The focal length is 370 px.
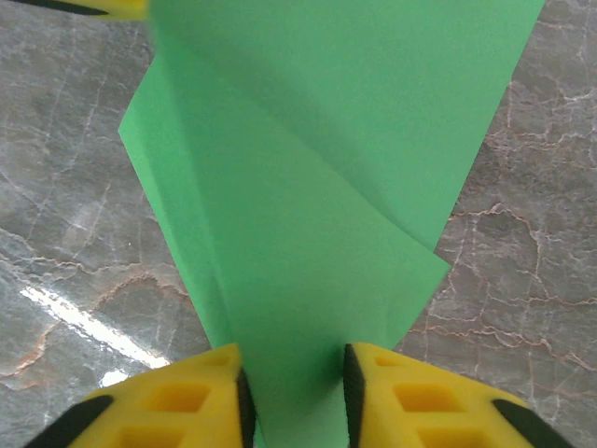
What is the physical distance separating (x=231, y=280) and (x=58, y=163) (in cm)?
5.9

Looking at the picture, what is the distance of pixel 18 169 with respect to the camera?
0.10m

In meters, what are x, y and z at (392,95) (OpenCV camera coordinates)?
(0.025, -0.036, 0.103)

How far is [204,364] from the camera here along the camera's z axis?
0.248 feet

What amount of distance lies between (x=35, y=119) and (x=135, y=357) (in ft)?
0.24

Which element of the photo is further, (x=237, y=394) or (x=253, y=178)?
(x=253, y=178)

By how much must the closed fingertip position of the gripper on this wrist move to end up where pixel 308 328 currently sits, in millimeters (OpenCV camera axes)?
(1, -8, 1)

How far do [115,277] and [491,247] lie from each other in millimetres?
111

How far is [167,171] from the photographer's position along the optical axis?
0.322ft

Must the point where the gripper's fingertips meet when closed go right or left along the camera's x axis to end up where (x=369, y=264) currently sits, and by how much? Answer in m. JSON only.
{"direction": "right", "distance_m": 0.018}

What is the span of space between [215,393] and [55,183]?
3.00 inches

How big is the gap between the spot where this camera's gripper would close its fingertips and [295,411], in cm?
1.4

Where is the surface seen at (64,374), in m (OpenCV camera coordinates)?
(-0.066, 0.043, 0.100)

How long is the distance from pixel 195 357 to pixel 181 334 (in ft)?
0.09

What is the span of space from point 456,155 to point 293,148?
0.05m

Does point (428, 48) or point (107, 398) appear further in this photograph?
point (428, 48)

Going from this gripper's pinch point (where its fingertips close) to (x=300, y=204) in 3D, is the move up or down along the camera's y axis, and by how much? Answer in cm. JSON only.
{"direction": "up", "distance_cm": 3.9}

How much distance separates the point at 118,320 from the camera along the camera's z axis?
10.2 centimetres

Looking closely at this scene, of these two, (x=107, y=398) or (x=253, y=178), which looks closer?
(x=107, y=398)

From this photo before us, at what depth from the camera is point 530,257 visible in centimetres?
11.1

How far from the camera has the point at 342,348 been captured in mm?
98

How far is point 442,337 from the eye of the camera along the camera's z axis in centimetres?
10.9

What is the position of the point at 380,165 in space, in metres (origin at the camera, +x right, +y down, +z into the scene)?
(0.022, -0.016, 0.103)

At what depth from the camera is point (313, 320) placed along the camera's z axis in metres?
0.10

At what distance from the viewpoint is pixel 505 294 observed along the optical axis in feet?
0.36
